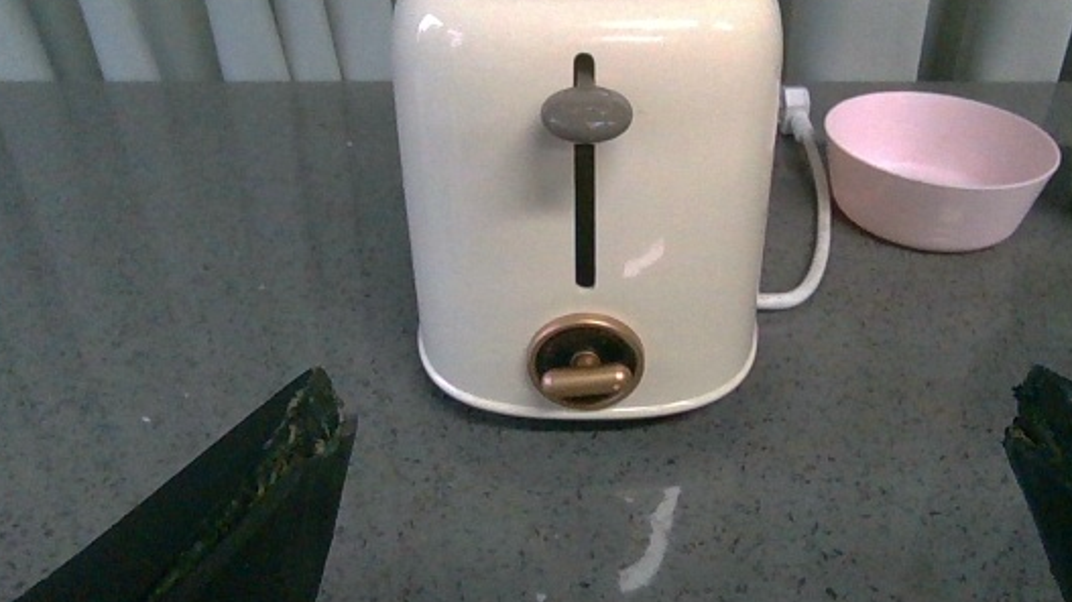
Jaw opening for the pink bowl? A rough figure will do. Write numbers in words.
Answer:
Four inches.
